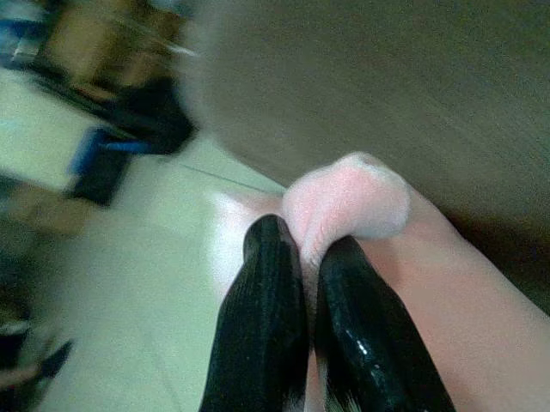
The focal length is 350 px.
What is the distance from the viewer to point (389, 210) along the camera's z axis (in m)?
0.087

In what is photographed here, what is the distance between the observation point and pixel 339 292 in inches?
2.57

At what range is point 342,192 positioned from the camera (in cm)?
8.1

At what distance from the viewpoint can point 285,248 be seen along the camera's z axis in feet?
0.233

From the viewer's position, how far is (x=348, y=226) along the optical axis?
0.257ft

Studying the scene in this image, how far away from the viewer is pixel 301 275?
0.070 m

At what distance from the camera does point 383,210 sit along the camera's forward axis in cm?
8.5

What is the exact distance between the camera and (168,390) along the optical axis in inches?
32.94

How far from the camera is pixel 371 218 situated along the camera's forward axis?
0.082 meters
